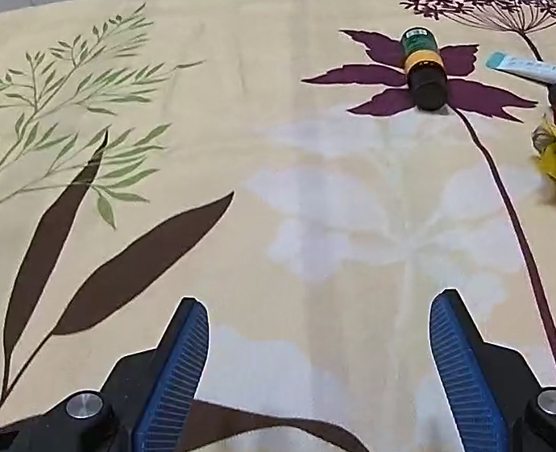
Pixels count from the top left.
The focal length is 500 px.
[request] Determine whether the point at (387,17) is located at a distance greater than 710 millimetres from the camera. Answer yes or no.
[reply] no
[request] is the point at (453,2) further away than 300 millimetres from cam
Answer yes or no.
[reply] yes
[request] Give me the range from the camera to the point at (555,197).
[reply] ~203 millimetres
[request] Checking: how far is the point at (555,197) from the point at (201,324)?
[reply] ~172 millimetres
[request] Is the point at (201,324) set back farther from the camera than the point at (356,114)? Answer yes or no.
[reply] no
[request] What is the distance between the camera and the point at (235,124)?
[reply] ~251 millimetres
